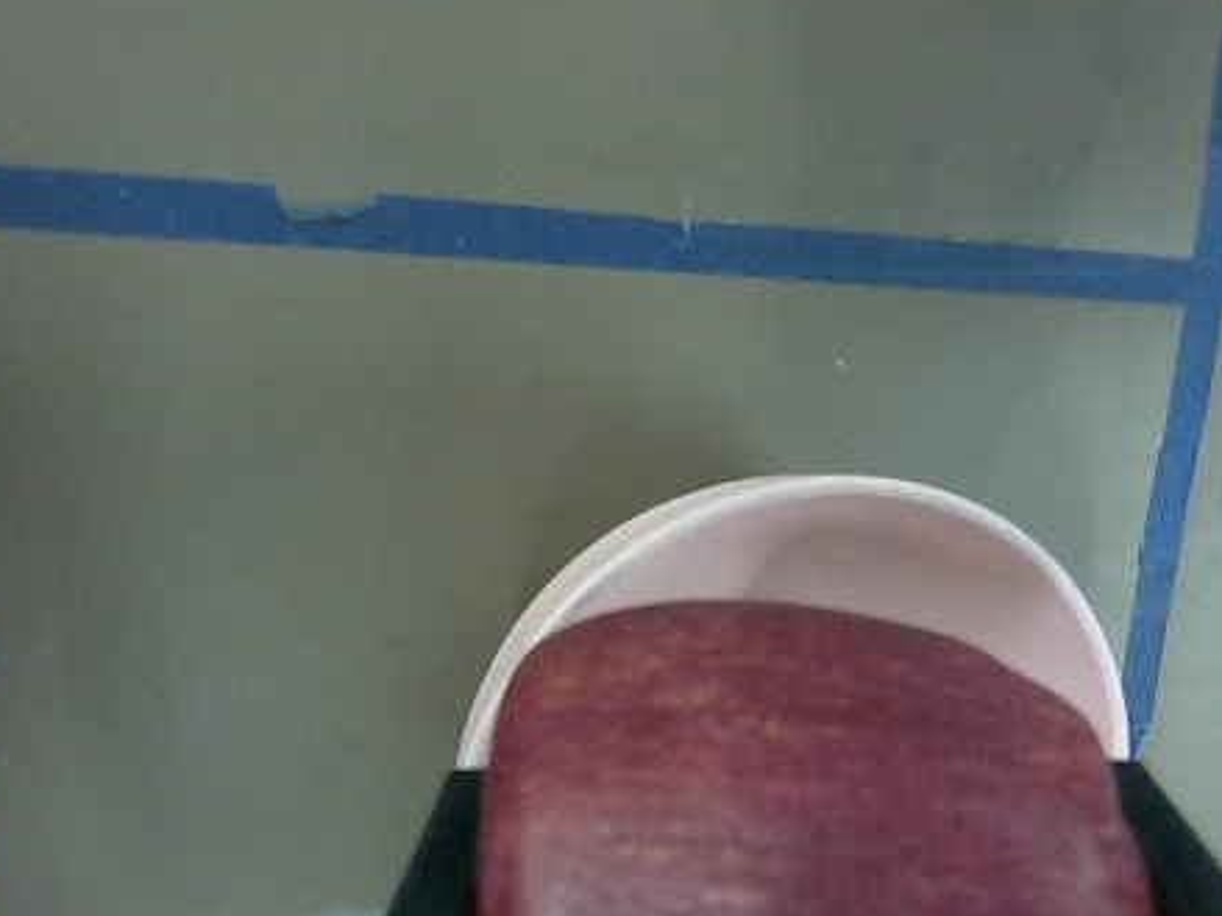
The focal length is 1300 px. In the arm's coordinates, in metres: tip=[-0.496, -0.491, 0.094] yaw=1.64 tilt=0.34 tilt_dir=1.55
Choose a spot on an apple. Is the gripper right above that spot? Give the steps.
Apple: pixel (816, 897)
Going straight down, the gripper lands at: (792, 831)
Error right in the picture ≈ -0.013 m
Error up in the picture ≈ 0.015 m (measured parallel to the ground, though from here the point appears below the landing spot)
Picture right, in the arm's axes = (cos(yaw), sin(yaw)) = (cos(1.64), sin(1.64)) = (-0.069, 0.998)
Picture up, in the arm's axes = (-sin(yaw), cos(yaw)) = (-0.998, -0.069)
Move = error right × picture right + error up × picture up = -0.013 × (-0.069, 0.998) + 0.015 × (-0.998, -0.069) = (-0.014, -0.014) m
New position = tip + move = (-0.496, -0.491) + (-0.014, -0.014) = (-0.510, -0.505) m
Distance to move = √((-0.014)² + (-0.014)²) = 0.01980 m
Lined up (within 0.02 m)? 0.01980 < 0.02, so yes
